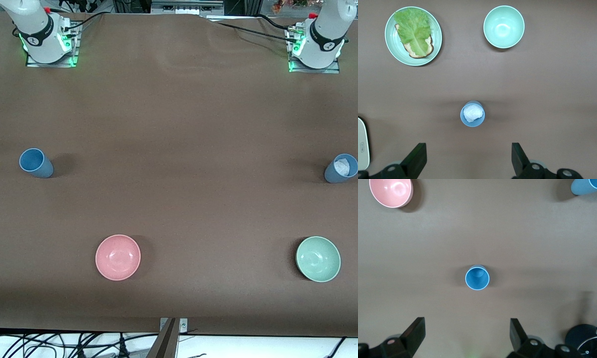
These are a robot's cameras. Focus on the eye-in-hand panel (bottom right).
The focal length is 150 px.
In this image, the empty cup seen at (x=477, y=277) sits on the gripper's right.
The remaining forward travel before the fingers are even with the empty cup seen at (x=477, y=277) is 0.409 meters.
